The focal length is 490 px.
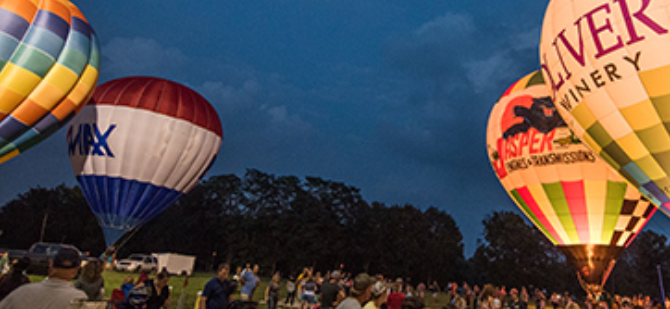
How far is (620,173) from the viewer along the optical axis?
13097 mm

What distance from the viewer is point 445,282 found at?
76.8m

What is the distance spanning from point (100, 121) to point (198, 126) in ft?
12.1

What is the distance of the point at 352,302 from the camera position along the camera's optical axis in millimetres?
5355

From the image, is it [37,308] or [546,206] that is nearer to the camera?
[37,308]

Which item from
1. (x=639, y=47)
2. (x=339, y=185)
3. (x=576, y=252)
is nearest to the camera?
(x=639, y=47)

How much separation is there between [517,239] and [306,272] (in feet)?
197

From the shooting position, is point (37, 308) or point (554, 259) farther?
point (554, 259)

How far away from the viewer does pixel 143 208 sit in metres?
21.7

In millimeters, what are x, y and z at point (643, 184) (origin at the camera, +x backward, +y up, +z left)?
(-12436, -821, -8424)

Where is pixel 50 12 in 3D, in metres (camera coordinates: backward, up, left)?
(-18.49, 4.93, 9.64)

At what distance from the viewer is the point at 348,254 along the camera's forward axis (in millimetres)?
67715

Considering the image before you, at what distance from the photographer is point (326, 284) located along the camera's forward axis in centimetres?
1051

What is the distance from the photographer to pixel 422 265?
7293 centimetres

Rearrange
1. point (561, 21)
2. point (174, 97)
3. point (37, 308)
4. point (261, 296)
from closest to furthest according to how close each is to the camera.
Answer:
point (37, 308), point (561, 21), point (174, 97), point (261, 296)

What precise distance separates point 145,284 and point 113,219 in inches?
551

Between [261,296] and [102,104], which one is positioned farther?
[261,296]

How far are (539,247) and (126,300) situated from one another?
73.4 meters

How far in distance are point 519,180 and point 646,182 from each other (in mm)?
7462

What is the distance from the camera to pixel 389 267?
231 feet

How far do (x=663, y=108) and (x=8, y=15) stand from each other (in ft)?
64.2

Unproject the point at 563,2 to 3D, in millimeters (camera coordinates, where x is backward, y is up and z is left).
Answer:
(-13506, 4416, -6673)

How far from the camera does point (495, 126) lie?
21.2 metres
